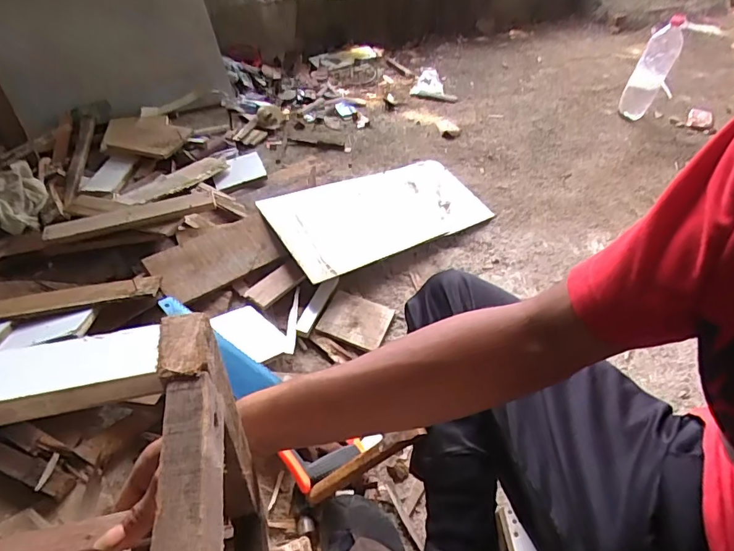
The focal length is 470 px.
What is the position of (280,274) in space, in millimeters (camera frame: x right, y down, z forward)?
(-180, -2, 979)

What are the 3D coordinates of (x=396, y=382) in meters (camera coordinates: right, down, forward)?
(0.024, 0.087, 0.381)

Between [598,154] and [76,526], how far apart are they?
5.045ft

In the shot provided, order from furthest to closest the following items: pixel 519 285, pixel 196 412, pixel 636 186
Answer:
pixel 636 186
pixel 519 285
pixel 196 412

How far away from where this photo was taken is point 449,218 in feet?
3.925

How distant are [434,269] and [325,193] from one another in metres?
0.328

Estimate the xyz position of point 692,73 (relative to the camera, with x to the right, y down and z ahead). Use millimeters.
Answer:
(1272, -790, 1828)

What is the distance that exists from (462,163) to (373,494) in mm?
1006

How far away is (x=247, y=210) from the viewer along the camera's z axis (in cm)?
110.8

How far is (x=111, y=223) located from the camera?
96.3 cm

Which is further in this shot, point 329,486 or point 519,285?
point 519,285

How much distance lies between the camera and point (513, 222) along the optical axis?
1.213 m

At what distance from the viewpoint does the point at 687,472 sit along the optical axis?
15.53 inches

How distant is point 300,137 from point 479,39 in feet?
3.350

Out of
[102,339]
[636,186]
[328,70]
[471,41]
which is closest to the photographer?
[102,339]

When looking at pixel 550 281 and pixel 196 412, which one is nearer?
pixel 196 412

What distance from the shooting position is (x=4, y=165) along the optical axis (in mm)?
1025

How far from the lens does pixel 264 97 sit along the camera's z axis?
5.171 ft

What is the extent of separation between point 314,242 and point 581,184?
0.805m

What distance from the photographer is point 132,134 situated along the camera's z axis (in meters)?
1.285

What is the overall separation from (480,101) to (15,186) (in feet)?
4.583

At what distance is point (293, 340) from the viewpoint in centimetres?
90.0

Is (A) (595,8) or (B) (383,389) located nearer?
(B) (383,389)
